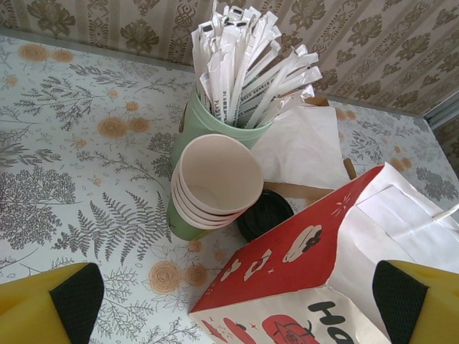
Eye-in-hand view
[request] To start with the rightmost of the two items in the image, which should the arm pick up, the green cup at column 198, row 122 or the black lid at column 271, row 209?
[reply] the black lid
[request] If you pan a magnifier upward starting at the photo's bottom edge, which of the green cup at column 198, row 122 or the black lid at column 271, row 209 does it pass over first?
[reply] the black lid
[request] After rotating the image a quarter turn to the right, would the green cup at column 198, row 122 sit above or below the black lid at column 271, row 209?
[reply] above
[request] Would a line sliding down from the top of the photo reach the green cup at column 198, row 122 before the black lid at column 271, row 209?
[reply] yes
